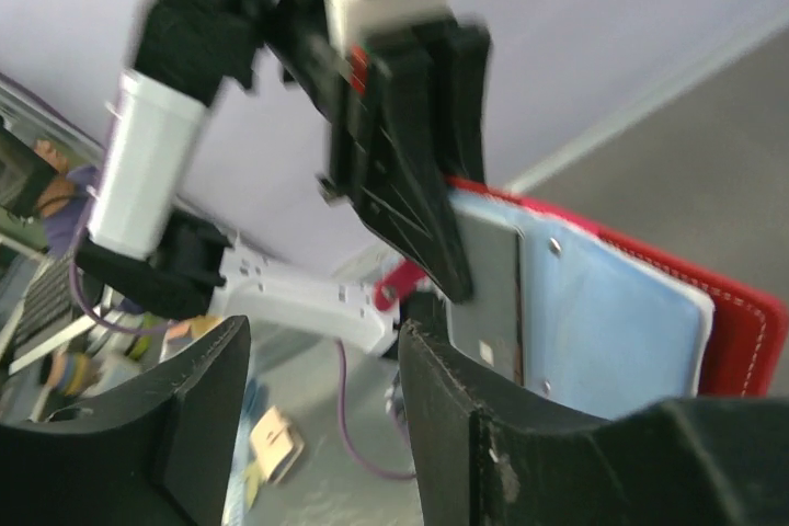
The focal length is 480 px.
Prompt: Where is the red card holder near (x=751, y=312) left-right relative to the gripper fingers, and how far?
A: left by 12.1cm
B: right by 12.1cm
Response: B

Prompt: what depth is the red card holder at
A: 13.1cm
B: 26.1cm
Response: A

